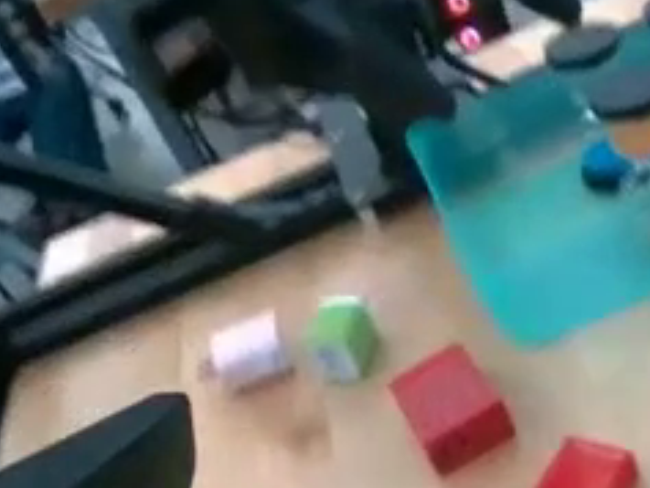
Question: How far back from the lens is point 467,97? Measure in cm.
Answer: ~63.5cm.

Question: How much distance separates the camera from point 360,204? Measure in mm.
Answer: ~653mm.

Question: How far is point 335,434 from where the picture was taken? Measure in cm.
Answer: ~50.1cm.

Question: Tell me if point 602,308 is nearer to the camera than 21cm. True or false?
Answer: False.

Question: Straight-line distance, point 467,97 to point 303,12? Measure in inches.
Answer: ~14.4in.

